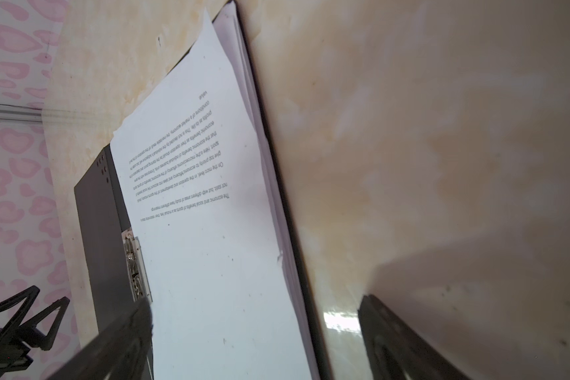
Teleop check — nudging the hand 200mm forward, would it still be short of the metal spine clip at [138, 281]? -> nope
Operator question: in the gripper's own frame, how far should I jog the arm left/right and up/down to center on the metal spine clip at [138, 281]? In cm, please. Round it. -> left by 14, down by 13
